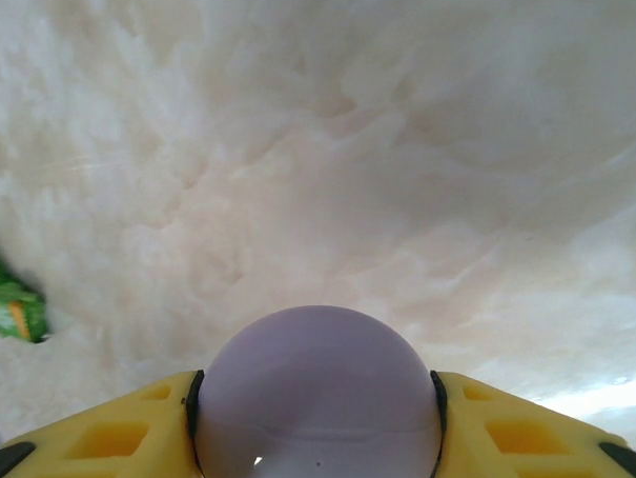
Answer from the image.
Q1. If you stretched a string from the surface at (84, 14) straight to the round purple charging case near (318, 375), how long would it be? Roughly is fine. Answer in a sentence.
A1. The Euclidean distance from the surface at (84, 14) to the round purple charging case near (318, 375) measures 19 centimeters.

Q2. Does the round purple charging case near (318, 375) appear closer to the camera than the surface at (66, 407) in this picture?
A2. Yes

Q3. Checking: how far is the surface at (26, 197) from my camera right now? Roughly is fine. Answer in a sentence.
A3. The distance between the lens and the surface at (26, 197) is 26 centimeters.

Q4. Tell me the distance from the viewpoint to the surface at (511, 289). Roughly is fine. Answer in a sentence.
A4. The surface at (511, 289) sits 12 centimeters from the camera.

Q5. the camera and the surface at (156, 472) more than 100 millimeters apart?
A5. No

